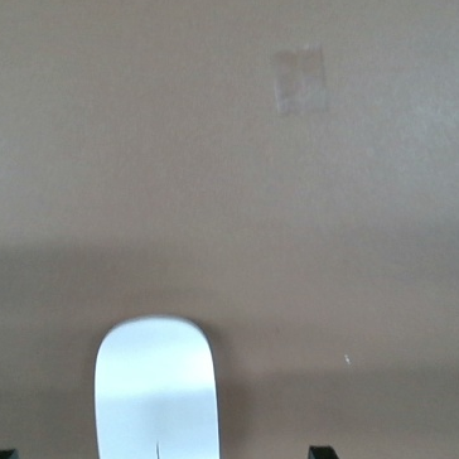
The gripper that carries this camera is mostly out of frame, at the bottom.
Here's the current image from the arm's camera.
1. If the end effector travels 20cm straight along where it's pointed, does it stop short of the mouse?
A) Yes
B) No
B
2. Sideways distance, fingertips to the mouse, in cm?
left: 0.8cm
